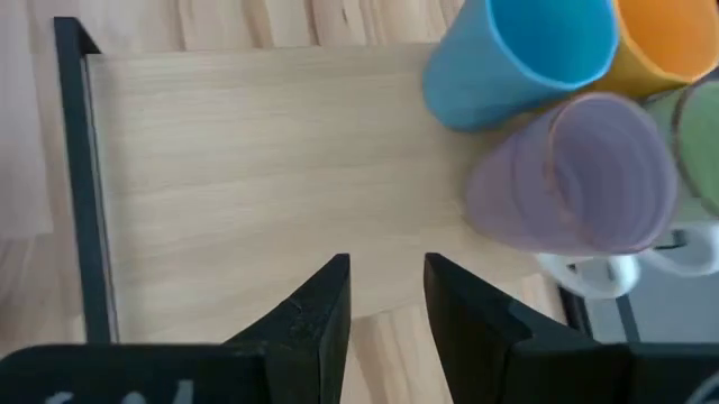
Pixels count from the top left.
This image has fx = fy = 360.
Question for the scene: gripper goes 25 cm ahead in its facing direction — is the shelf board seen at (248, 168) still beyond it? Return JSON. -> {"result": false}
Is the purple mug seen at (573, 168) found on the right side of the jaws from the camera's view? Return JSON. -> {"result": true}
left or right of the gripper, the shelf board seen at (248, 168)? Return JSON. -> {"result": "left"}
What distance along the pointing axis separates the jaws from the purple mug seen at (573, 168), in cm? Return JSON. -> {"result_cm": 13.1}
